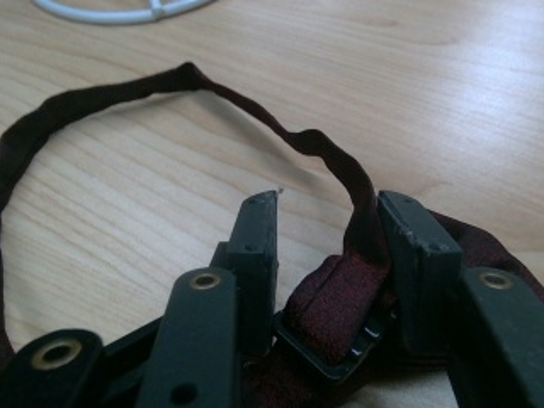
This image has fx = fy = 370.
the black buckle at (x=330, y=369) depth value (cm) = 8
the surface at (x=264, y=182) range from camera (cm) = 14
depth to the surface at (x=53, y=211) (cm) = 14
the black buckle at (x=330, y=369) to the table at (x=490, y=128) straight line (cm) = 13
